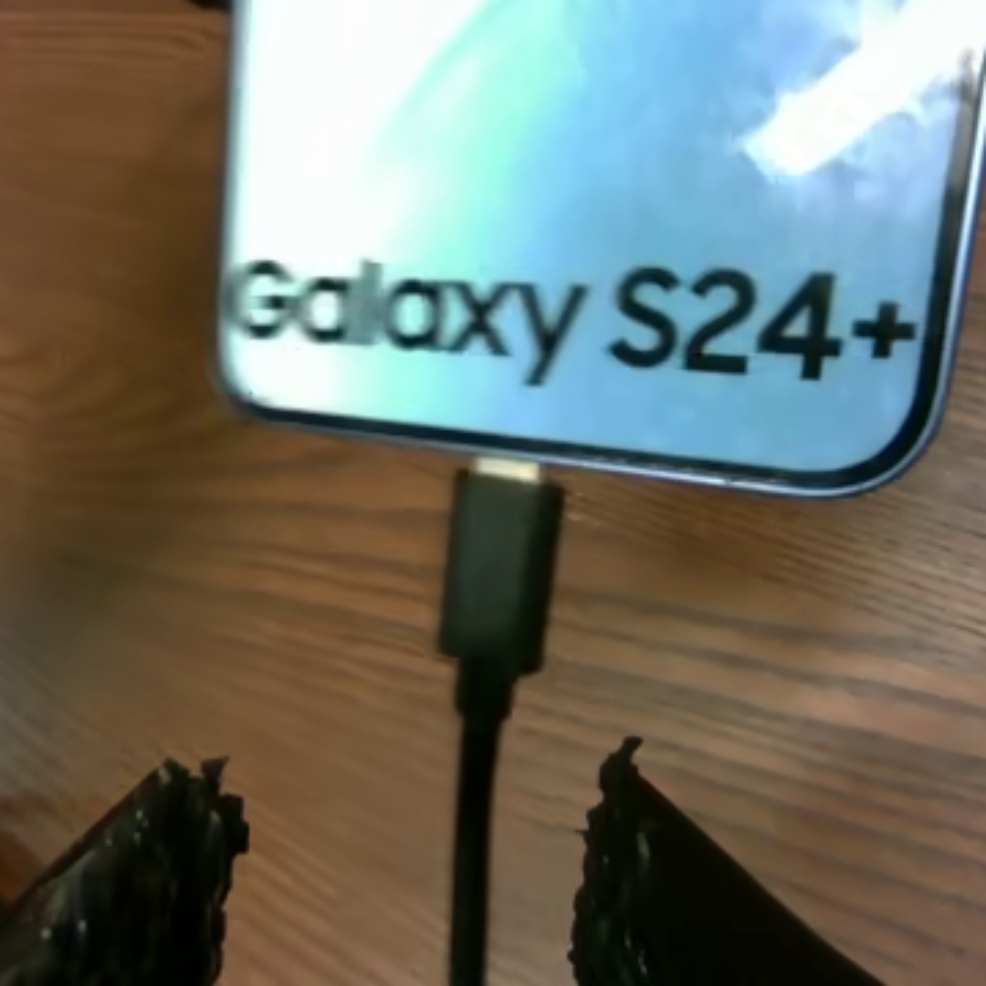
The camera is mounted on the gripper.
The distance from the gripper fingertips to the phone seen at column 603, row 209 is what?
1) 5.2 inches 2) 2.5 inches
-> 2) 2.5 inches
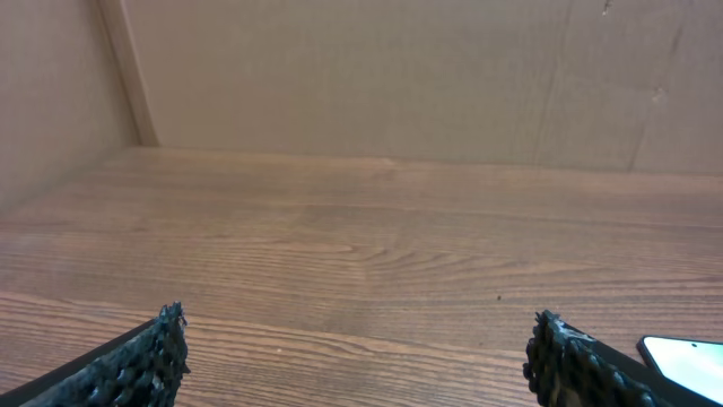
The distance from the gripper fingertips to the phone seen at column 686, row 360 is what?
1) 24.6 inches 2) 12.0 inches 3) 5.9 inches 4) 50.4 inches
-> 2) 12.0 inches
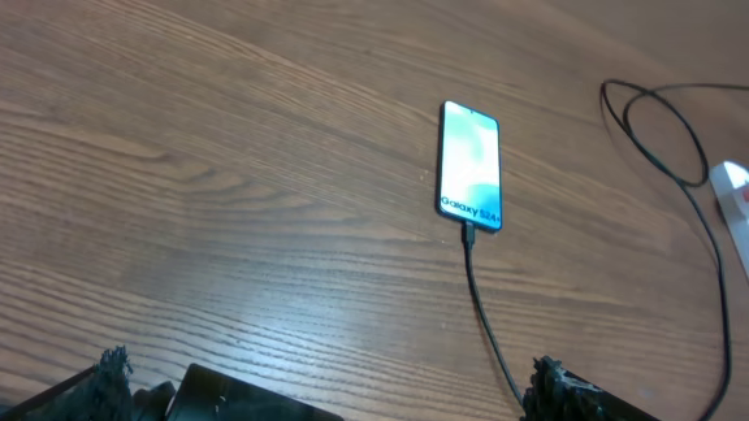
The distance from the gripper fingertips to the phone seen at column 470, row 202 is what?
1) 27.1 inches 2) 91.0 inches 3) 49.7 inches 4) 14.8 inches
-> 4) 14.8 inches
